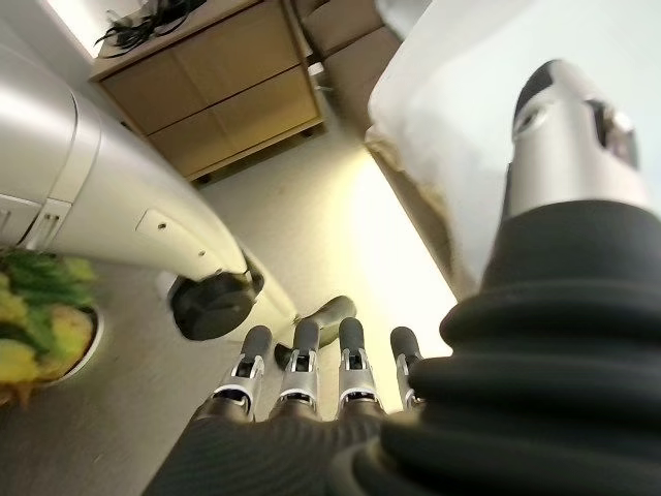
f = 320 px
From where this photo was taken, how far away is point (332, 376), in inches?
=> 21.4 inches
